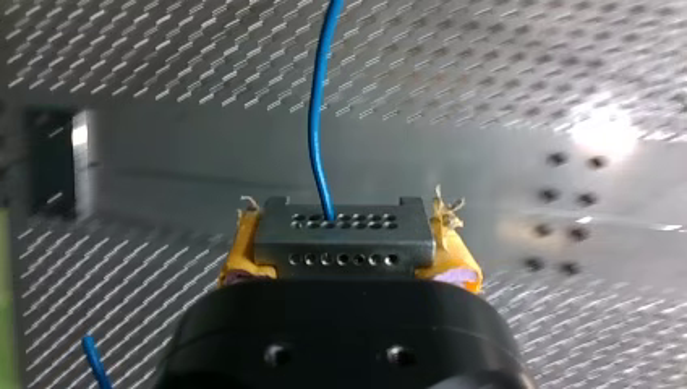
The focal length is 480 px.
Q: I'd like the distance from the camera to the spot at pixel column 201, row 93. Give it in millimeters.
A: 418 mm
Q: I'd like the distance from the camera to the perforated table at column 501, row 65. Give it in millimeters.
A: 383 mm
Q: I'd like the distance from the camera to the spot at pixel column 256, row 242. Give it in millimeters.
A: 116 mm
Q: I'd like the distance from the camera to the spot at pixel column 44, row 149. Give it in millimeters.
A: 444 mm
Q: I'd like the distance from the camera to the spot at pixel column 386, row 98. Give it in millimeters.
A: 400 mm
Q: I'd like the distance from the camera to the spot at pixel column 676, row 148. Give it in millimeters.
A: 382 mm
